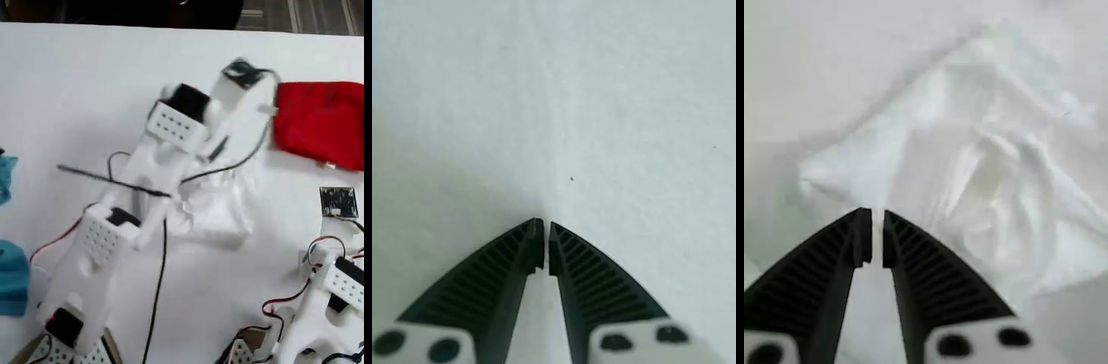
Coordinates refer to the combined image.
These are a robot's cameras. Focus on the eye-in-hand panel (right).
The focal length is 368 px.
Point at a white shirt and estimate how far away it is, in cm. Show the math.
Pixel: (988, 168)
Endpoints: (903, 89), (1051, 290)
Apparent span = √((1051 - 903)² + (290 - 89)²) = 250 px
Real span ≈ 13.5 cm
Depth = focal length · real span / apparent span = 368 · 13.5 / 250 = 19.9 cm
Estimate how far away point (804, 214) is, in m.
0.20
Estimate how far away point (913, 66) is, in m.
0.18
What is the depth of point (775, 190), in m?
0.20
